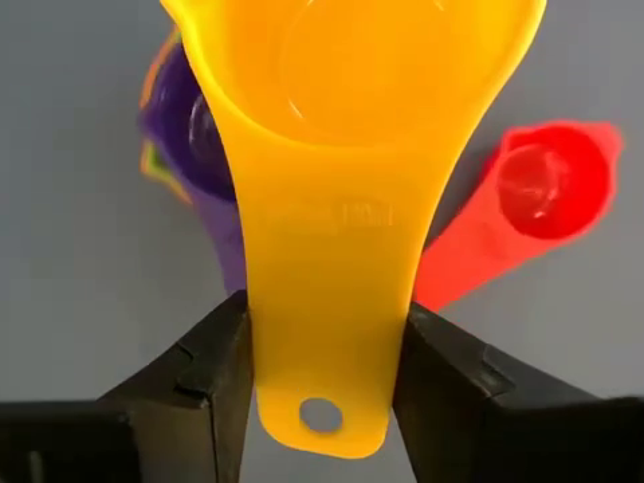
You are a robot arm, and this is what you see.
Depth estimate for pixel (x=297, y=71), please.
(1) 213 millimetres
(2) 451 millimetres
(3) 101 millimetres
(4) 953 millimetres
(3) 101 millimetres
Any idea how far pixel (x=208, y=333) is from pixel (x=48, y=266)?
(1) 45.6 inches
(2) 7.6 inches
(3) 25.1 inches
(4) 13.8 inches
(2) 7.6 inches
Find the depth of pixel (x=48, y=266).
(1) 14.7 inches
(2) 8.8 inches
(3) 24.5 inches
(2) 8.8 inches
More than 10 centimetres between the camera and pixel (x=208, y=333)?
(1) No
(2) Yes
(1) No
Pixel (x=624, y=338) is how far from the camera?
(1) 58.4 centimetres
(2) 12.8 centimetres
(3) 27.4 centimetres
(3) 27.4 centimetres
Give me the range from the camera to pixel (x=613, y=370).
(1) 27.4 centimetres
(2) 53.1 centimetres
(1) 27.4 centimetres
